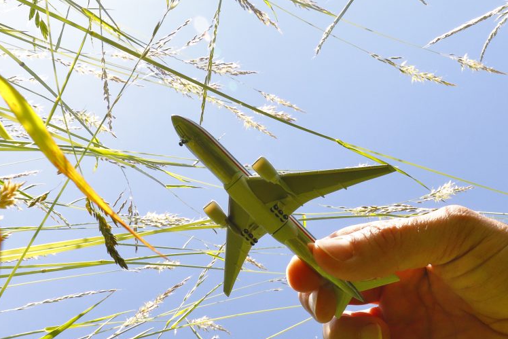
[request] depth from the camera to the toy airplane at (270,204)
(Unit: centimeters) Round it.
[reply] 29
